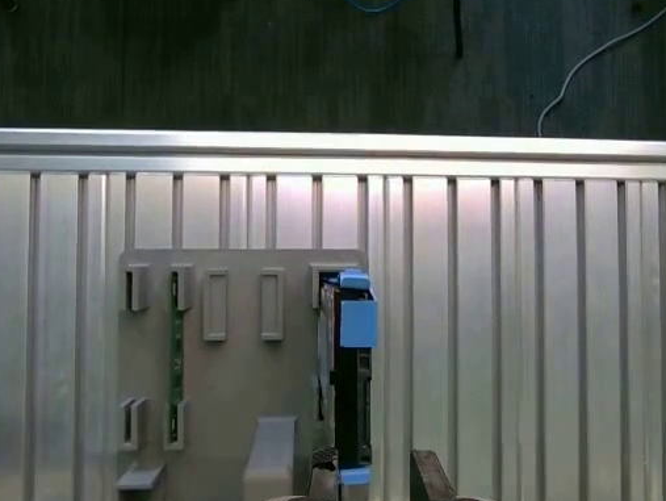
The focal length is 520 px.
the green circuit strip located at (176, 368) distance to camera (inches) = 16.4
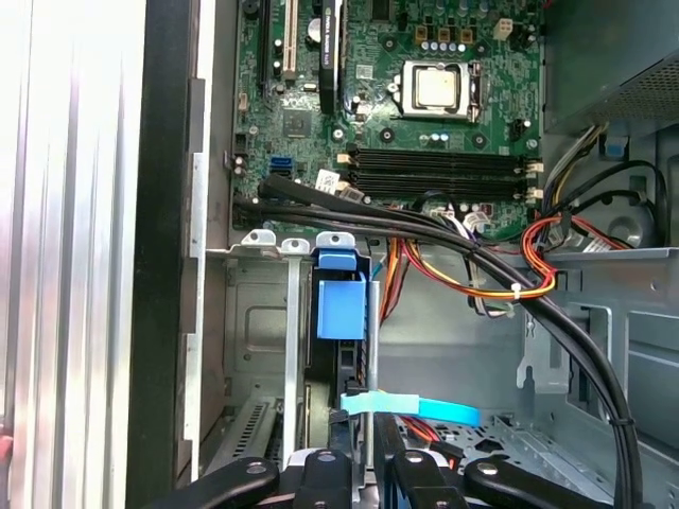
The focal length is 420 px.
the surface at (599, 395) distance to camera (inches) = 8.8
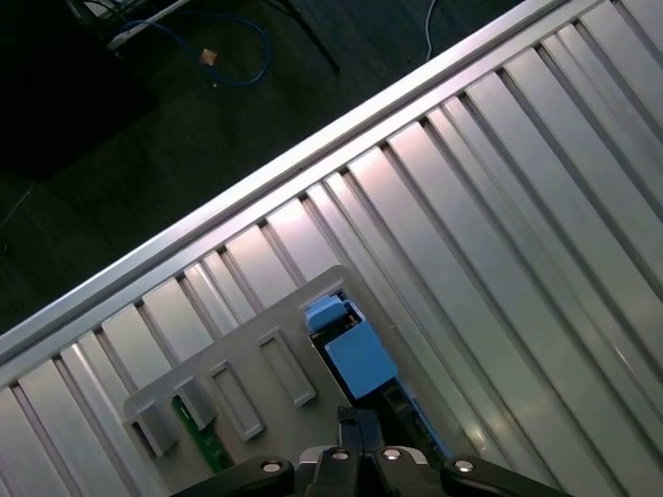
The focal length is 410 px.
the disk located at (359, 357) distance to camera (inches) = 6.6
